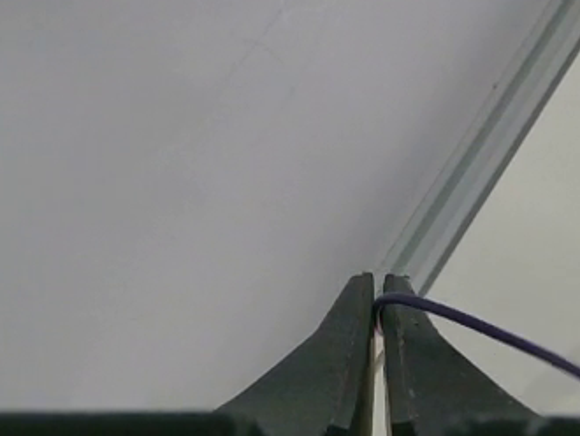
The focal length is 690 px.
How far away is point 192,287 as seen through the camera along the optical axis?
15.79 inches

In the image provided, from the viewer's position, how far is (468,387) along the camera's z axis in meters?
0.083

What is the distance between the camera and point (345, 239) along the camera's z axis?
0.502 meters

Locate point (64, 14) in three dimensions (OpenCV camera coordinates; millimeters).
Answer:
(-82, -75, 265)

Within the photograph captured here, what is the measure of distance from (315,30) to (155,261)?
147 millimetres

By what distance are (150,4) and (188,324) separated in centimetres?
19.6

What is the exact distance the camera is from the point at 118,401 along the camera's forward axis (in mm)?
404

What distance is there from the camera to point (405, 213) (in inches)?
21.56

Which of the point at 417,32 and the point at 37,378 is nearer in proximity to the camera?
the point at 37,378

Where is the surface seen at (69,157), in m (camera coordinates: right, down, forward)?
(-0.090, -0.025, 0.299)

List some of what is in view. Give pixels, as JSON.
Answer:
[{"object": "purple-blue strand", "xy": [507, 340]}]

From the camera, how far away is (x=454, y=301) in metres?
0.494

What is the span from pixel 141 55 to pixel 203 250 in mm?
127

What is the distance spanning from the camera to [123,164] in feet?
1.053

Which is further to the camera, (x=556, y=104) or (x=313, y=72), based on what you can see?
(x=556, y=104)

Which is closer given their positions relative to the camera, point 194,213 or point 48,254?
point 48,254

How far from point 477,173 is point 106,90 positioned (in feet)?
1.067

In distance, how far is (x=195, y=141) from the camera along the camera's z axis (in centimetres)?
34.7
